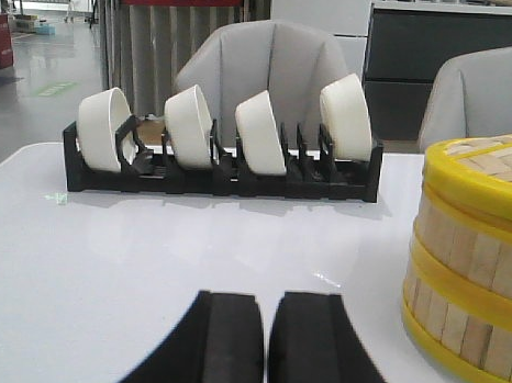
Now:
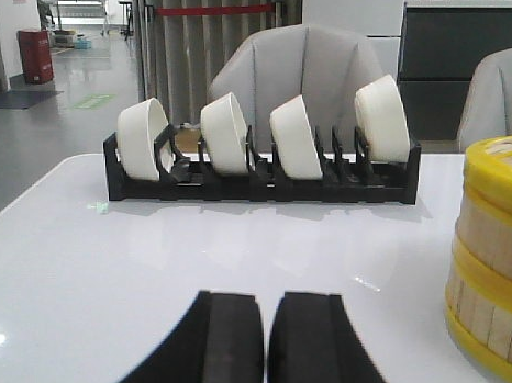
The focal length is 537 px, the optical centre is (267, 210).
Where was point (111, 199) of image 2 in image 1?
[70, 189]
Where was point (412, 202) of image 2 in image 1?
[373, 200]
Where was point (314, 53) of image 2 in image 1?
[282, 49]
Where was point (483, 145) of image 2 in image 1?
[442, 146]
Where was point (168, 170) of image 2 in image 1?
[130, 162]
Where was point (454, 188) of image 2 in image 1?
[413, 187]
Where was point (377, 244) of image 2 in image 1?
[338, 240]
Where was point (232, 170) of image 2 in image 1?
[195, 164]
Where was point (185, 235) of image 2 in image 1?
[146, 228]
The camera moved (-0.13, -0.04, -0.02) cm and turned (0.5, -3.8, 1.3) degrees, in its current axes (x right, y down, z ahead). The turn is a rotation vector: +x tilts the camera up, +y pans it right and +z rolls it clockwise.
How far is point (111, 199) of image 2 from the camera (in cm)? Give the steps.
In image 1: (70, 189)
Lens distortion: small
Without the rotation = (70, 189) rotated by (-0.5, 3.8, -1.3) degrees = (109, 198)
Shift in x = 109 - 111 = -2 px, too small to triangulate
Depth ~ 70.4 cm
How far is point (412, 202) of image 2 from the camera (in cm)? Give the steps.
In image 1: (373, 200)
Lens distortion: small
Without the rotation = (373, 200) rotated by (-0.5, 3.8, -1.3) degrees = (410, 202)
Shift in x = 410 - 412 = -2 px, too small to triangulate
Depth ~ 69.2 cm
